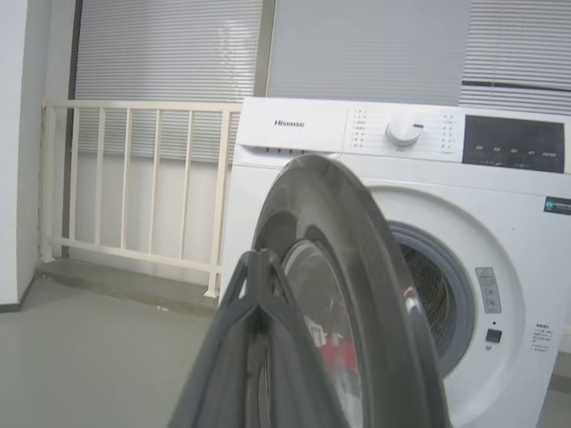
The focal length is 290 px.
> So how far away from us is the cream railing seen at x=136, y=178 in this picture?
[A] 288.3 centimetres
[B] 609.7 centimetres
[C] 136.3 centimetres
C
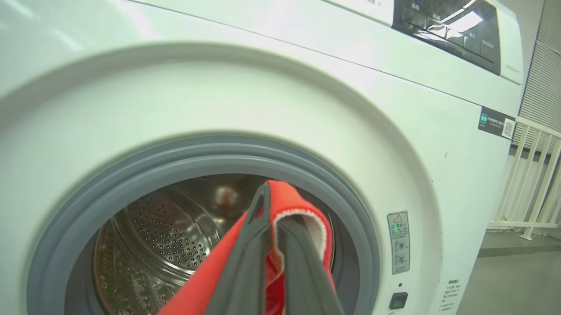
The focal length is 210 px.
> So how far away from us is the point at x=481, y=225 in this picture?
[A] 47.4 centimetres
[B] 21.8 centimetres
B
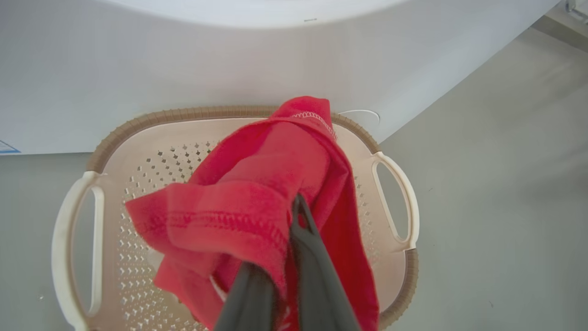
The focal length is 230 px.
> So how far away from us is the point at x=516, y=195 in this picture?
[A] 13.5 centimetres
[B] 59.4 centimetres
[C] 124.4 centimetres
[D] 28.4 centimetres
B
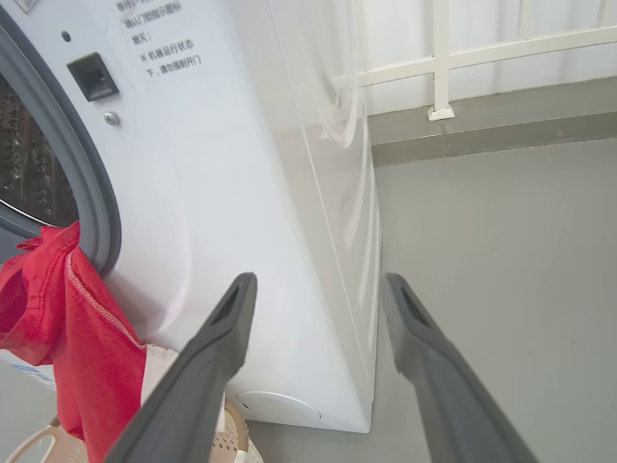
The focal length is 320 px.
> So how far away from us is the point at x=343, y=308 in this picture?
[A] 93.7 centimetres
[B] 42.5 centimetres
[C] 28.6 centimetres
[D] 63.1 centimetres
C
